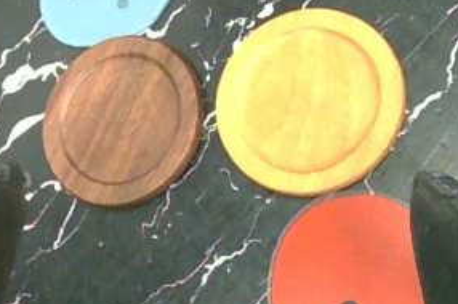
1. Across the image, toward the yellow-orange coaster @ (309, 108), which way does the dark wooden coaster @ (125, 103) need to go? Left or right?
right
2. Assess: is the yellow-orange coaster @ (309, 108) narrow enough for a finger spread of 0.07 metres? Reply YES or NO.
NO
